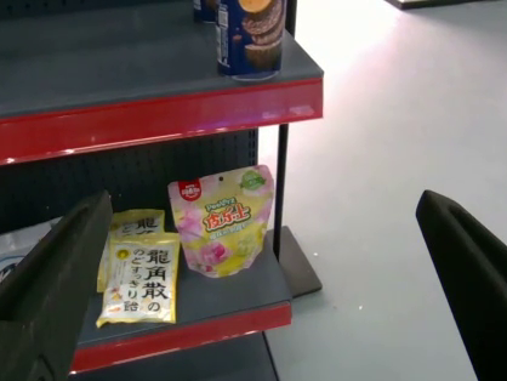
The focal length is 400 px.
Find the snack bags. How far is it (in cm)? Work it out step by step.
Pixel: (142, 279)
Edge pixels: (108, 278), (176, 282)
Size in the image = √((176 − 108)² + (282 − 278)²) = 68 px
Actual size ≈ 12.2 cm
Distance = focal length × actual size / size in the image = 400 × 12.2 / 68 = 71.8 cm
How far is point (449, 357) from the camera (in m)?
1.209
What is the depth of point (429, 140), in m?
1.959
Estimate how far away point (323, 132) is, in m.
2.004
